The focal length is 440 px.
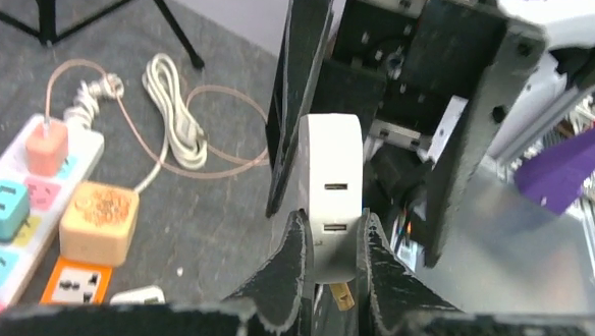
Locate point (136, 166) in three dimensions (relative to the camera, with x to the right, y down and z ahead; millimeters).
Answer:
(-200, -2, 577)

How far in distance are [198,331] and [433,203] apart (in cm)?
19.7

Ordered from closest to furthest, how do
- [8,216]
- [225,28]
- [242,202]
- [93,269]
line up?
[8,216] → [93,269] → [242,202] → [225,28]

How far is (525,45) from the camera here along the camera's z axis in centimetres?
20.1

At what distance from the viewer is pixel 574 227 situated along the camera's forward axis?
2.791 ft

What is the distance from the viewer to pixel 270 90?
767 mm

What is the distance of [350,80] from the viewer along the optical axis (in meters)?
0.237

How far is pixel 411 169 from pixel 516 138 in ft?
1.417

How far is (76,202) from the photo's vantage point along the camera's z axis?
422mm

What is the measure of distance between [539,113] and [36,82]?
0.826 metres

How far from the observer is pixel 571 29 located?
1.469ft

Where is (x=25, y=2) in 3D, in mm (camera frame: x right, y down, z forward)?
(-393, -242, 683)

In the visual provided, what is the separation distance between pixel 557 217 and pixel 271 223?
0.624 m

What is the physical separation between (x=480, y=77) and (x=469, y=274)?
536 millimetres

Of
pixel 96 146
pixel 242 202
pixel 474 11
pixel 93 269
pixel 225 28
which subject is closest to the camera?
pixel 474 11

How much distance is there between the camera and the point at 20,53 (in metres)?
0.622

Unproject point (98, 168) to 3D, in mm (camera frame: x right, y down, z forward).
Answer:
(-237, 1, 557)

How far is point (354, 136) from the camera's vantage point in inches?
5.26

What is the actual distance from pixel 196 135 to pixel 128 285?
0.692ft

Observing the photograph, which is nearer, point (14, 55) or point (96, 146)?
point (96, 146)

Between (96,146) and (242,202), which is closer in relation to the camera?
(96,146)

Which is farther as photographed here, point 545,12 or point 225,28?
point 225,28

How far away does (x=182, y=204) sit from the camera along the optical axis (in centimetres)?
56.7
